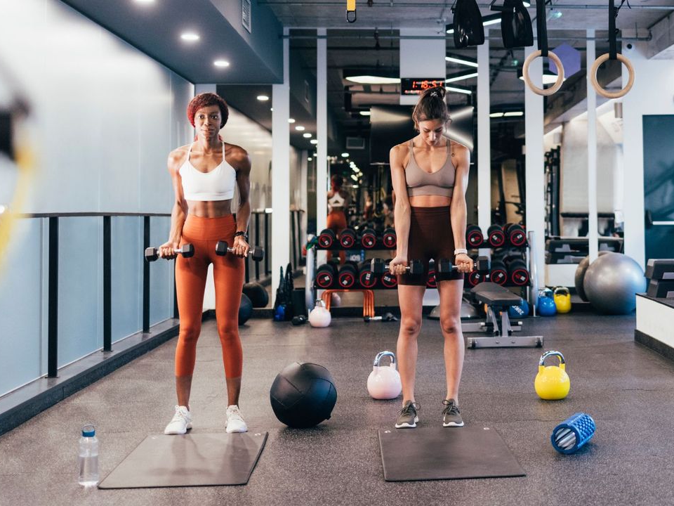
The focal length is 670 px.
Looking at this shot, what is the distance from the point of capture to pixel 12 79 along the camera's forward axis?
3.45 meters

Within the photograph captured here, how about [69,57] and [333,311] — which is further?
[333,311]

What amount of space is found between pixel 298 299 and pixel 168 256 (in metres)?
4.06

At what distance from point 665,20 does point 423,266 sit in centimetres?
556

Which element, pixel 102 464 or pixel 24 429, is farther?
pixel 24 429

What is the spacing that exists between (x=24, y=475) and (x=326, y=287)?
4.22 meters

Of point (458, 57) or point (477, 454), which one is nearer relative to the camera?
point (477, 454)

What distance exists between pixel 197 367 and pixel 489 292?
7.73 feet

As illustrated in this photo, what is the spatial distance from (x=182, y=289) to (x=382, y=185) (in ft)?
17.1

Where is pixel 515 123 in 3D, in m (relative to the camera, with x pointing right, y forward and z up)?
(1.97, 7.34, 1.43)

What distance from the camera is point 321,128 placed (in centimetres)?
714

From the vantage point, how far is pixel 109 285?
438cm

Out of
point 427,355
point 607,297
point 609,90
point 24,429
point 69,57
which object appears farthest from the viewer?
point 609,90

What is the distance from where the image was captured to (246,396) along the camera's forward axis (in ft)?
12.0

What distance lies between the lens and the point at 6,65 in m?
3.40

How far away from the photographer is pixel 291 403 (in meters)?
2.99

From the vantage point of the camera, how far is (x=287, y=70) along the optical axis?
7.09 metres

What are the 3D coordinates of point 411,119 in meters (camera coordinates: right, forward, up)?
(0.79, 7.11, 1.42)

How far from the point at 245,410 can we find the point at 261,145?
4.30 metres

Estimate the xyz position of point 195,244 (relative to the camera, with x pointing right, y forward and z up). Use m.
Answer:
(-0.61, 2.88, 0.04)

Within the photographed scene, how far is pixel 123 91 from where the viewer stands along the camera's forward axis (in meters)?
4.97

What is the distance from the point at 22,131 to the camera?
11.5 ft

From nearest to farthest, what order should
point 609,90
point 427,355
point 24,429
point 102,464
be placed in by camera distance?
point 102,464 → point 24,429 → point 427,355 → point 609,90
